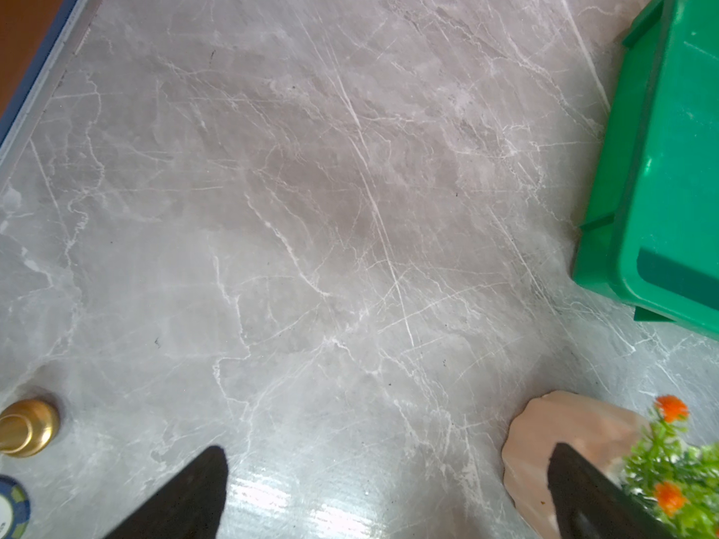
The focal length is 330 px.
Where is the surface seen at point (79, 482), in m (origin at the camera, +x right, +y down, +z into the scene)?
(-0.161, 0.116, 0.208)

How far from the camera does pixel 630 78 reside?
23.8cm

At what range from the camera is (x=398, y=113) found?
0.24 meters

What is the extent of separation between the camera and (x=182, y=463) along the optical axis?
0.21m

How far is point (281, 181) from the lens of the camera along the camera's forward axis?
0.23 metres

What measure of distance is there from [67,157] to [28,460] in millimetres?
170

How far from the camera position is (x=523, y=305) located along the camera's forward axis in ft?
0.76

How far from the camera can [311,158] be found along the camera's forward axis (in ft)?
0.77

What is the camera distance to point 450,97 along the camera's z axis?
24.6cm

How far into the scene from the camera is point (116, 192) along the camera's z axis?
0.23 meters

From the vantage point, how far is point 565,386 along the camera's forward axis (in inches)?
8.84

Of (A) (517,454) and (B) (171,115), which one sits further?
(B) (171,115)

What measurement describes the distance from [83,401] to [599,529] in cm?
26.1

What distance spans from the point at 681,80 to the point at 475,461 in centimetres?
33.0

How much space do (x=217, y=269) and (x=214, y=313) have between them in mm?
27

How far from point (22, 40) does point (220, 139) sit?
14.1cm

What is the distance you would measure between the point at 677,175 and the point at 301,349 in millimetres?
316

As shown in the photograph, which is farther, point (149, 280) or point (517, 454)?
point (149, 280)

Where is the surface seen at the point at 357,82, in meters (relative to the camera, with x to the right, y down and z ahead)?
(0.000, -0.127, 0.244)

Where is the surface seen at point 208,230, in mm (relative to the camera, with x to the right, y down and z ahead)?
(-96, -24, 227)

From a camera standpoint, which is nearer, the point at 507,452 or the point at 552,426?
the point at 552,426
